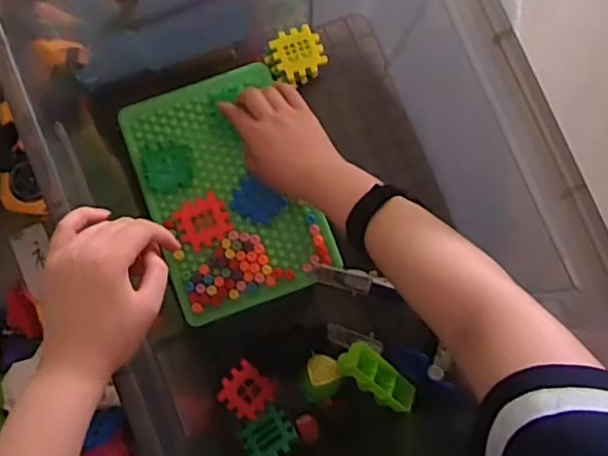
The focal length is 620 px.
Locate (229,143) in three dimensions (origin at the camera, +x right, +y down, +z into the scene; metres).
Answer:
(-0.079, -0.090, 0.659)

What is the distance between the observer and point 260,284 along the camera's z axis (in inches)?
24.89

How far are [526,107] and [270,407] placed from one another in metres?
0.378

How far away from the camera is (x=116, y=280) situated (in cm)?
40.7

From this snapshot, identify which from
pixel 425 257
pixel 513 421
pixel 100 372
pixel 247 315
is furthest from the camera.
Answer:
pixel 247 315

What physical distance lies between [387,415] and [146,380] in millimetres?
271

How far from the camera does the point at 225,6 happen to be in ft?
2.127

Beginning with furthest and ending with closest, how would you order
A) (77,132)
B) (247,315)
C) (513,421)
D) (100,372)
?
(247,315) > (77,132) > (100,372) > (513,421)

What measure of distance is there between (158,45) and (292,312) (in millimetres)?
309

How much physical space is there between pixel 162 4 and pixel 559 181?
1.331 feet

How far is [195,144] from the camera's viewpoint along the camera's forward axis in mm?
658

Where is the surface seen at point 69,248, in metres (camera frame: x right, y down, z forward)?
(-0.156, 0.014, 0.411)

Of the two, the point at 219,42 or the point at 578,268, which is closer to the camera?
the point at 578,268

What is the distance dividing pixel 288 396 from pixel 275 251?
0.497 feet

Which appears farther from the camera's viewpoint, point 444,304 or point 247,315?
point 247,315

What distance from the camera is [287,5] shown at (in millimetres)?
664

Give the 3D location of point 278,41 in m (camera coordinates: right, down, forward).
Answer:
(-0.028, -0.202, 0.668)

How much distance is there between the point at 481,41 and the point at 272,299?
0.318m

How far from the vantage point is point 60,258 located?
400 mm

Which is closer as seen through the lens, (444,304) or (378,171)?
(444,304)

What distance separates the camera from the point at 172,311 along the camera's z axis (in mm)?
636

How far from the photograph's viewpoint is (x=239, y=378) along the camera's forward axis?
0.625 metres

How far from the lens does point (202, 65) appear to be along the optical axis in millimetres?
695
